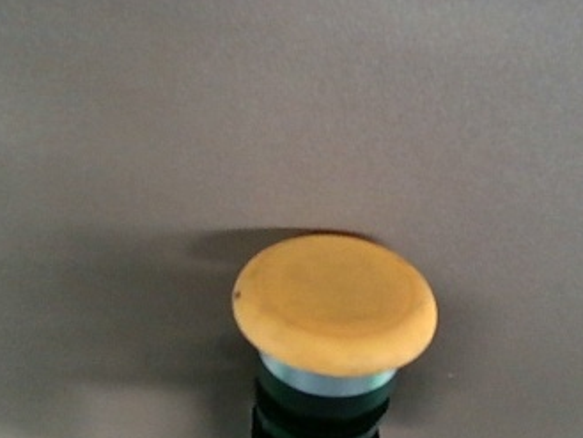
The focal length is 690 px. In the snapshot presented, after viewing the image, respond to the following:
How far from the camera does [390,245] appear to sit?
0.478ft

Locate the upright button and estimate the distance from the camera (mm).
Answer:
(325, 378), 122 mm

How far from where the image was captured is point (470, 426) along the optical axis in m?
0.177

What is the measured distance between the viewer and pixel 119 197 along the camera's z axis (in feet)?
0.455

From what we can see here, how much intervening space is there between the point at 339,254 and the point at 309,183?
0.015m

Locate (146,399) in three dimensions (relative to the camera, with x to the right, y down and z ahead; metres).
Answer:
(-0.035, 0.044, 0.169)

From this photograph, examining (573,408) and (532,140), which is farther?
(573,408)

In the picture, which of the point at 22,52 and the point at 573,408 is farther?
the point at 573,408

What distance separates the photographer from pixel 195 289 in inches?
5.94

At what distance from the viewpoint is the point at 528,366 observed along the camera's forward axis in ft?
0.542

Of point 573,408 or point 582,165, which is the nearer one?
point 582,165

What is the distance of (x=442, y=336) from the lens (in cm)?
16.0

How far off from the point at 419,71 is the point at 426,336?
0.158ft

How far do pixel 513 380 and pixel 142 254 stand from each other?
0.095 m

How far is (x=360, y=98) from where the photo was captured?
12.8 centimetres

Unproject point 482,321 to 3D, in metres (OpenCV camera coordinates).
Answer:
(0.045, 0.024, 0.157)

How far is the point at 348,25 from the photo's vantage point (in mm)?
121
